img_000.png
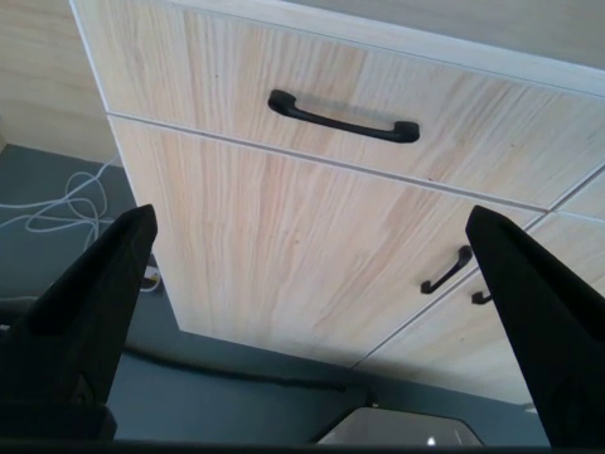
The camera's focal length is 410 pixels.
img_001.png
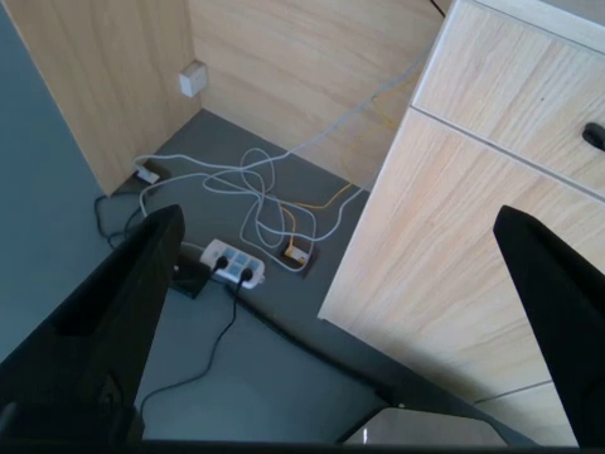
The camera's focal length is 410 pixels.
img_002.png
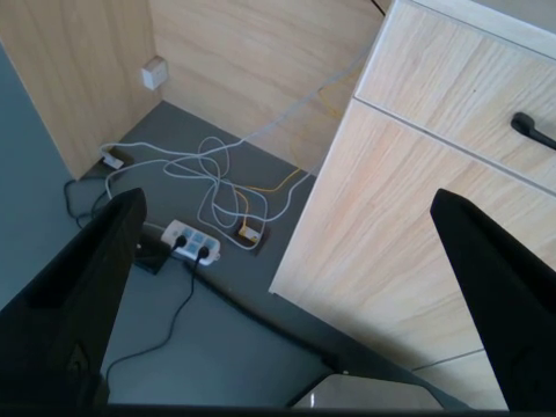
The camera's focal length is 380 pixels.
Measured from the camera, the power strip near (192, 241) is 103.7 centimetres away.
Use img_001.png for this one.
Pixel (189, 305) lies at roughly 101.7 centimetres from the camera.
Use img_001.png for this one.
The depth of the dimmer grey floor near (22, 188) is 100.8 centimetres.
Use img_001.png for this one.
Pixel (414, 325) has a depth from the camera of 79.9 centimetres.
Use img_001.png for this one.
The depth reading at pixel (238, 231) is 110.8 centimetres.
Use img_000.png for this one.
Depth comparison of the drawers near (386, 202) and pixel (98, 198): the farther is pixel (98, 198).
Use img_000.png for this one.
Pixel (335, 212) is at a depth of 45.3 centimetres.
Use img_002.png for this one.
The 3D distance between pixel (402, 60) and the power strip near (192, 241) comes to 77.4 centimetres.
